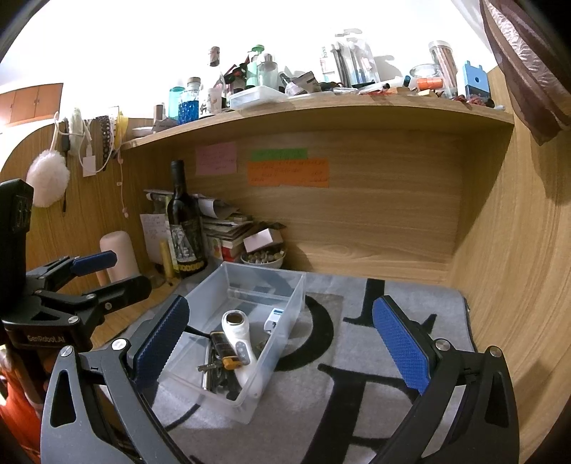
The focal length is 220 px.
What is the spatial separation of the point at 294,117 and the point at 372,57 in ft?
0.842

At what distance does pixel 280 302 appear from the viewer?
1.338ft

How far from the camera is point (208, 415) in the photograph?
0.188m

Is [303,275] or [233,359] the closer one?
[233,359]

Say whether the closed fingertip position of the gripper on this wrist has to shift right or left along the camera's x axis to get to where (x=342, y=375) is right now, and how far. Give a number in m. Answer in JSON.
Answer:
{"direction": "right", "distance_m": 0.084}

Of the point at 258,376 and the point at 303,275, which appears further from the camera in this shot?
the point at 303,275

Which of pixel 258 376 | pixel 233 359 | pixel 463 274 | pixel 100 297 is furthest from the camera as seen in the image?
pixel 463 274

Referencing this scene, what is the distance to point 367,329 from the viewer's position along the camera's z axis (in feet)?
1.072

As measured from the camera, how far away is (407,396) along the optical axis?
0.189 m

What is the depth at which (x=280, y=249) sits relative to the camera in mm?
551

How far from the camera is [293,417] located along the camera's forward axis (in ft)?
0.631

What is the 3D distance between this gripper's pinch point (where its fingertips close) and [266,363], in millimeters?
144

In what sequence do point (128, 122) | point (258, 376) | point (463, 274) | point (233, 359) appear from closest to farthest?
point (258, 376)
point (233, 359)
point (463, 274)
point (128, 122)

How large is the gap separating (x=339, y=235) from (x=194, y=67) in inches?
25.20

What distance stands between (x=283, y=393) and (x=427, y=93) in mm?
421

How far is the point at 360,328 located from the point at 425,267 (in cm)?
25.9

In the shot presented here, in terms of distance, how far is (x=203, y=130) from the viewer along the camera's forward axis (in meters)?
0.339

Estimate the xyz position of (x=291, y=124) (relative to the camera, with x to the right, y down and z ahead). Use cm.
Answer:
(2.0, -20.4, 36.1)

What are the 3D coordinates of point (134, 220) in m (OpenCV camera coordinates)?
(-0.391, -0.043, 0.499)

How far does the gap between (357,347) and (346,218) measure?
295 mm

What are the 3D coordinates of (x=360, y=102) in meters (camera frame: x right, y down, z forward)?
(0.097, -0.162, 0.219)

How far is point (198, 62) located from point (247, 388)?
75.4 cm

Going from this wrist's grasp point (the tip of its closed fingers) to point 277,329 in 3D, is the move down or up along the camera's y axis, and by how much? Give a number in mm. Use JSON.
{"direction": "down", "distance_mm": 78}

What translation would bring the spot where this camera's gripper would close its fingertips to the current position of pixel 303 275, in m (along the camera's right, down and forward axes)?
(0.039, 0.030, 0.241)

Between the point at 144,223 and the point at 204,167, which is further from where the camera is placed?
the point at 204,167

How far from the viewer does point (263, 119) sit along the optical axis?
30.5 cm

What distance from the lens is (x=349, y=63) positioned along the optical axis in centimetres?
33.3
